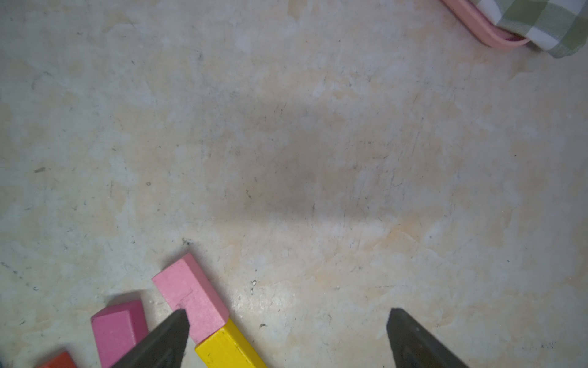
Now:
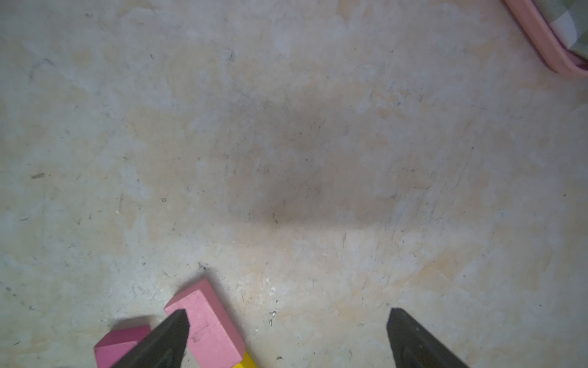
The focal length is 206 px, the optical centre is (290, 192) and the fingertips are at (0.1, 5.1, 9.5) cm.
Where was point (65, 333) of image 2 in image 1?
[65, 311]
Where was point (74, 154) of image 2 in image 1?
[70, 149]
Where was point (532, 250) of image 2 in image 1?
[492, 208]
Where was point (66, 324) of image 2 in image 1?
[66, 302]
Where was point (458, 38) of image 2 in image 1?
[397, 25]
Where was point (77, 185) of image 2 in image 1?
[73, 176]
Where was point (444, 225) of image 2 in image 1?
[405, 190]
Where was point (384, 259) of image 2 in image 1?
[352, 225]
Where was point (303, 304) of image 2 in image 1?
[280, 272]
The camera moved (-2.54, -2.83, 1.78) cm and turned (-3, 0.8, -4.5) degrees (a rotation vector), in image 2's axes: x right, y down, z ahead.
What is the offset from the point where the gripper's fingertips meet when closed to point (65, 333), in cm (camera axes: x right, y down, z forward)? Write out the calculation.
Same point in image 1: (65, 311)
Lens distortion: small
Corrected for the turn = (65, 311) rotated by (3, -0.8, 4.5) degrees = (56, 281)
Parallax in y = 281 − 333 = -52 px
Pixels from centre = 281 − 192 = 89 px
Depth = (focal length × move down − pixels from centre × move ahead) / parallax = (206 × (-2.83) − 89 × 1.78) / (-52) = (-582.98 − 158.42) / (-52) = -741.4 / (-52) = 14.3 cm
Right of the camera ≈ -15.7 cm
Down from the camera ≈ 9.2 cm
From the fingertips = (right, down, depth) − fingertips = (-15.7, 9.2, 14.3) − (0.1, 5.1, 9.5) = (-15.8, 4.1, 4.8) cm
Would the fingertips close on that exact spot? no
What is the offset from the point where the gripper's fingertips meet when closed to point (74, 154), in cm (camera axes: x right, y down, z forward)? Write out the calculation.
Same point in image 1: (70, 149)
Lens distortion: small
Corrected for the turn = (70, 149) rotated by (3, -0.8, 4.5) degrees = (65, 119)
Parallax in y = 119 − 154 = -35 px
Pixels from centre = 119 − 192 = -73 px
Depth = (focal length × move down − pixels from centre × move ahead) / parallax = (206 × (-2.83) − (-73) × 1.78) / (-35) = (-582.98 − (-129.94)) / (-35) = -453.04 / (-35) = 12.9 cm
Right of the camera ≈ -13.6 cm
Down from the camera ≈ -2.2 cm
From the fingertips = (right, down, depth) − fingertips = (-13.6, -2.2, 12.9) − (0.1, 5.1, 9.5) = (-13.7, -7.3, 3.4) cm
Would the fingertips close on that exact spot? no
